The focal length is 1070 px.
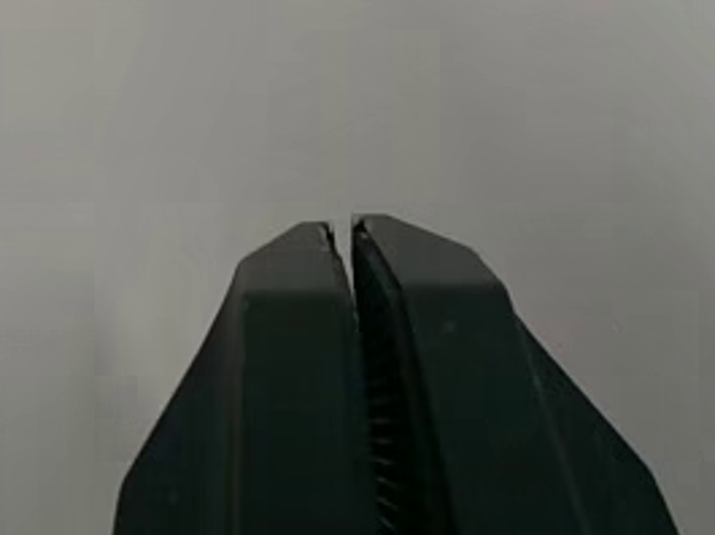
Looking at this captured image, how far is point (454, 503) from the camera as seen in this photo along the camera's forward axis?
64 millimetres

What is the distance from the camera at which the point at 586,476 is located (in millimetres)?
67

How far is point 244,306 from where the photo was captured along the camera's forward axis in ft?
0.25

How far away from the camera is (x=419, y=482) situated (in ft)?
0.22

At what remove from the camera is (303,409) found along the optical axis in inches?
2.63

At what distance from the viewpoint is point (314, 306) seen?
0.245 ft

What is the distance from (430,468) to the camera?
6.6 centimetres
